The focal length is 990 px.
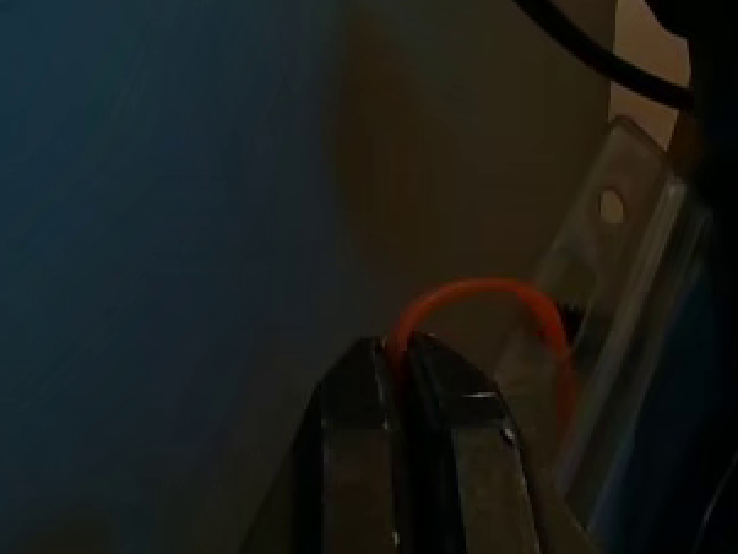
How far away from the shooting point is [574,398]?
0.465 feet

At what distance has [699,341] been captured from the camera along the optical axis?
0.16 m

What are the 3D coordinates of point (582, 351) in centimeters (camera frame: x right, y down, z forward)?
(3.1, 1.1, 14.7)

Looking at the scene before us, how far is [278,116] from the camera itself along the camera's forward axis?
0.699 ft

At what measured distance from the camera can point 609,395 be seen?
5.46 inches

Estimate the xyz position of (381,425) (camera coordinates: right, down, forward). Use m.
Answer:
(0.001, 0.013, 0.087)

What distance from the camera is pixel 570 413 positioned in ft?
0.45

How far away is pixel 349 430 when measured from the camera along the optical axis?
0.09 metres

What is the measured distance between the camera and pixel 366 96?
247mm

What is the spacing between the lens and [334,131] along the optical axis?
0.24 metres

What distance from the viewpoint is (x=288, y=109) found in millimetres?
217
